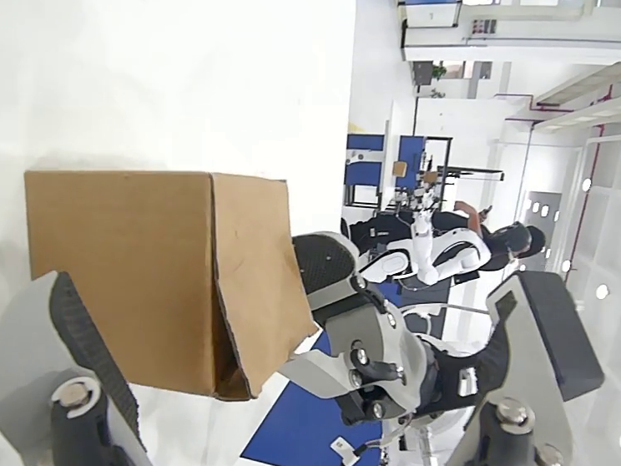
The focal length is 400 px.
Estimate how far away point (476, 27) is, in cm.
506.5
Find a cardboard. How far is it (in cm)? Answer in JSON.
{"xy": [180, 265], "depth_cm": 14.1}
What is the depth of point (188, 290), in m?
0.143
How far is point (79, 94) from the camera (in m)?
0.170
